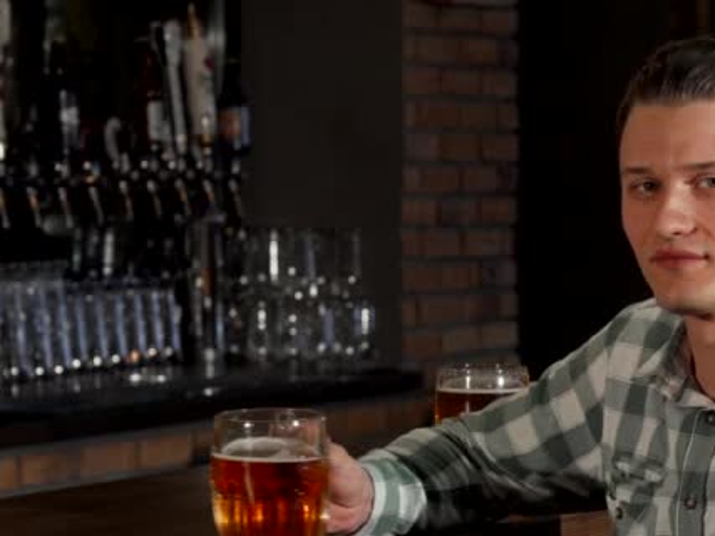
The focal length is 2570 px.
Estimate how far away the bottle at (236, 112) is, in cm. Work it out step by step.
Edge pixels: (232, 59), (236, 153)
Physical size ≈ 22.5 cm
Size in pixels = √((236 − 232)² + (153 − 59)²) = 94 px
Depth = focal length × physical size ÷ size in pixels = 2570 × 22.5 ÷ 94 = 615.2 cm
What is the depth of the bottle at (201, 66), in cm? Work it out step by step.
Edge pixels: (191, 3), (205, 144)
Physical size ≈ 32.6 cm
Size in pixels = √((205 − 191)² + (144 − 3)²) = 142 px
Depth = focal length × physical size ÷ size in pixels = 2570 × 32.6 ÷ 142 = 590.0 cm
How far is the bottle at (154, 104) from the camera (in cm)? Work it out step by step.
Edge pixels: (146, 37), (159, 157)
Physical size ≈ 27.7 cm
Size in pixels = √((159 − 146)² + (157 − 37)²) = 121 px
Depth = focal length × physical size ÷ size in pixels = 2570 × 27.7 ÷ 121 = 588.3 cm
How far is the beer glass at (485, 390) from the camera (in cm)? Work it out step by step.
Edge pixels: (434, 397), (527, 370)
Physical size ≈ 11.7 cm
Size in pixels = √((527 − 434)² + (397 − 370)²) = 97 px
Depth = focal length × physical size ÷ size in pixels = 2570 × 11.7 ÷ 97 = 310.0 cm
